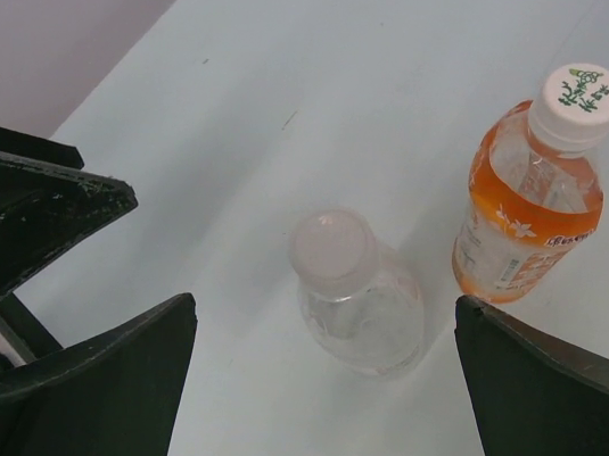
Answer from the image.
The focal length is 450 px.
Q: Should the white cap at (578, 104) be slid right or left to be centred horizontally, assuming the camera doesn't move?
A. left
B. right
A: A
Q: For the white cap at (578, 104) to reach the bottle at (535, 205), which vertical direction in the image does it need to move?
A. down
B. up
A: A
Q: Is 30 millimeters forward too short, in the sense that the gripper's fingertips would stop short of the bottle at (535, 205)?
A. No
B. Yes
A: B
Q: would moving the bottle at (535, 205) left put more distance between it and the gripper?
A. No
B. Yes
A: A
